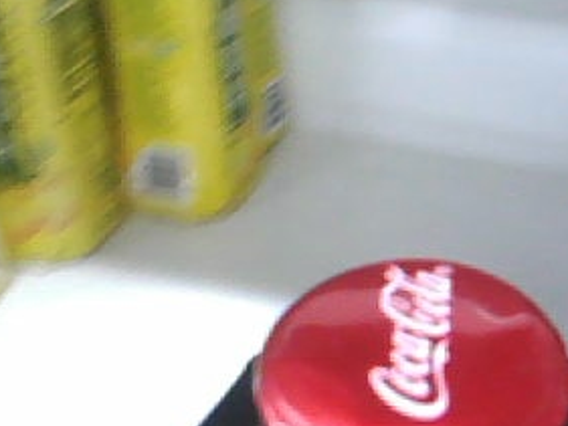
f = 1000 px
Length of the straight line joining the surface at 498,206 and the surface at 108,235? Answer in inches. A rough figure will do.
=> Roughly 8 inches in a straight line.
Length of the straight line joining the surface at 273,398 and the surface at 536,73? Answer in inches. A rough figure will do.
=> Roughly 19 inches in a straight line.
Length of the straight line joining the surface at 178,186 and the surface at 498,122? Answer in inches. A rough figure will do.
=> Roughly 7 inches in a straight line.
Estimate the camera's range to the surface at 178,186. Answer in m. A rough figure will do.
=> 0.51 metres.
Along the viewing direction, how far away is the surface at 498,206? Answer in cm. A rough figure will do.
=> About 53 centimetres from the camera.
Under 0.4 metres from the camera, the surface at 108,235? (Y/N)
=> N
